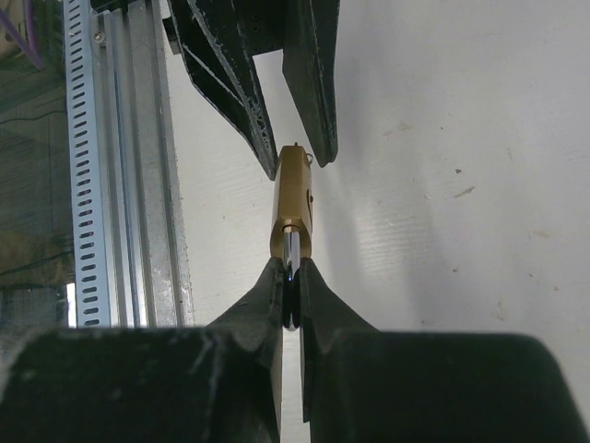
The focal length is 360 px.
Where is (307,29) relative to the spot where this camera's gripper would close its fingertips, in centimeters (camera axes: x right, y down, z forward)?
(0.6, -10.1, 0.3)

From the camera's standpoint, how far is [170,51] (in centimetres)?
35.3

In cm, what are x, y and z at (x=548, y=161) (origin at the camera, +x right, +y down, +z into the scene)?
(17.5, -4.3, 24.7)

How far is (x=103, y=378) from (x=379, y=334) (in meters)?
0.025

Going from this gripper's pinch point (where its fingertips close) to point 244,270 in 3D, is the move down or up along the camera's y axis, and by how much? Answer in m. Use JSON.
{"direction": "down", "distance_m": 0.021}

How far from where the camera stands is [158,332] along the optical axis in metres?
0.035

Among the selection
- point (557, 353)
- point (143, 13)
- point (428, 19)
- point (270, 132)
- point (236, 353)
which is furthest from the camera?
point (143, 13)

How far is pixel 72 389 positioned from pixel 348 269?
0.826 ft

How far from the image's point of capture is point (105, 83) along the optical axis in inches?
14.60

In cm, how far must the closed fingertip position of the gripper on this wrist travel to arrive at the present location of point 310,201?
2.8

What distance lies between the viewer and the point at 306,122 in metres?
0.187

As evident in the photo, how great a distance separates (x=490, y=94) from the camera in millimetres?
263

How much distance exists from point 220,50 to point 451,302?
216mm

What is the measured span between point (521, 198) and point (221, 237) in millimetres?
231

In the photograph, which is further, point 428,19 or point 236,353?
point 428,19

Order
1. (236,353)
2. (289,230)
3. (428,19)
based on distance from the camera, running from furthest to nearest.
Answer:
(428,19)
(289,230)
(236,353)

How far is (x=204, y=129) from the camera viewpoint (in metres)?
0.328

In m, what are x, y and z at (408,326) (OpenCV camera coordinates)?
(0.081, 0.073, 0.257)

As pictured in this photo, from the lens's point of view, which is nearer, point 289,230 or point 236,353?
point 236,353

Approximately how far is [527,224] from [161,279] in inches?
11.63

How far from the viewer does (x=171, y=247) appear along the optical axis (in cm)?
32.4

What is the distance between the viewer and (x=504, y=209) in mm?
250

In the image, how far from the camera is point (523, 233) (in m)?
0.245

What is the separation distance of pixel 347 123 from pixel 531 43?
144 millimetres

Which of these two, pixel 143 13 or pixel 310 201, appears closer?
pixel 310 201

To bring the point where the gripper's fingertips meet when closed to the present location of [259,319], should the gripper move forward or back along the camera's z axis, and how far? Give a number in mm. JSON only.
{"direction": "back", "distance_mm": 65}

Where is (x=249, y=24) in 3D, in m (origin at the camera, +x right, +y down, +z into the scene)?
(-0.024, -0.104, 0.185)
